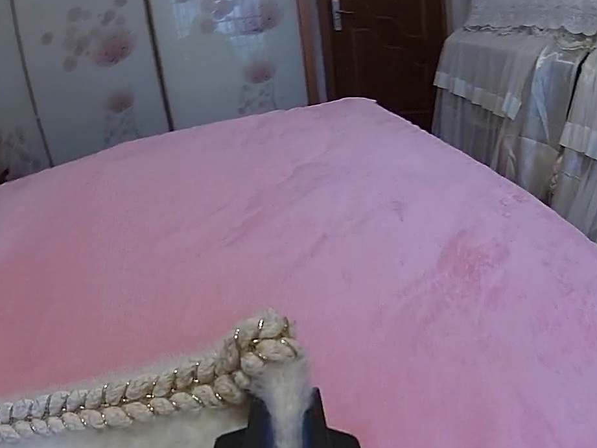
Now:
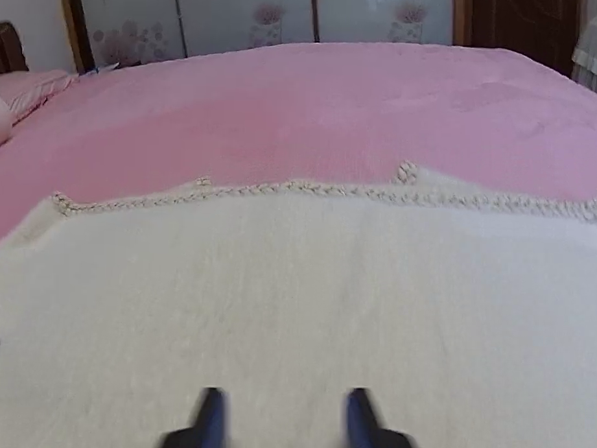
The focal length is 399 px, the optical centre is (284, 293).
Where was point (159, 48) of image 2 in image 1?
[24, 152]
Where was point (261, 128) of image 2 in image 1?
[28, 318]
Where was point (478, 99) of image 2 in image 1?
[263, 209]
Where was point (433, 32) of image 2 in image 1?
[286, 86]
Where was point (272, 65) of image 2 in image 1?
[89, 188]
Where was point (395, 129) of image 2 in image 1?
[136, 304]
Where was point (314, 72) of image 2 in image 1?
[117, 199]
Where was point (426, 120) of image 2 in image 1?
[177, 276]
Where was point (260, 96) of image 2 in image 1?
[51, 255]
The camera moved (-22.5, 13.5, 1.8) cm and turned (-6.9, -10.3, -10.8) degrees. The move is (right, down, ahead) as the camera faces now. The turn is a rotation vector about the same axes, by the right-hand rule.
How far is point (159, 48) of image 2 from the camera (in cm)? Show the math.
Same point in image 1: (24, 152)
Lens distortion: too large to triangulate
Depth ≈ 181.1 cm
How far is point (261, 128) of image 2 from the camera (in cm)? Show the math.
Same point in image 1: (28, 318)
Lens distortion: too large to triangulate
Depth ≈ 49.5 cm
